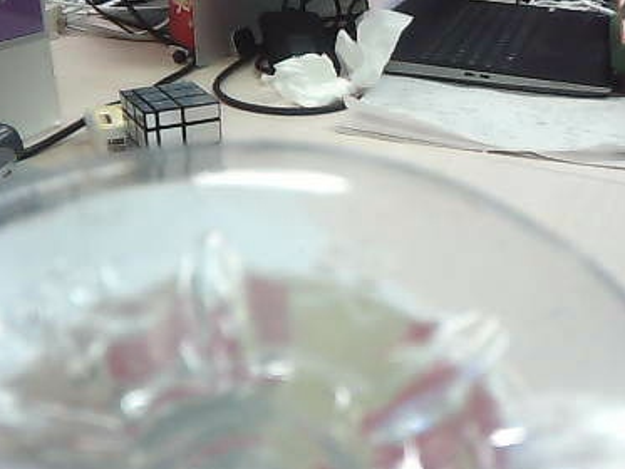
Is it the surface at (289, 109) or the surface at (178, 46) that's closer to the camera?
the surface at (289, 109)

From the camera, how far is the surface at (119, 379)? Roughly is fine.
36 centimetres

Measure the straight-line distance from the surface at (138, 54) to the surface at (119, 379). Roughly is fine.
58 centimetres

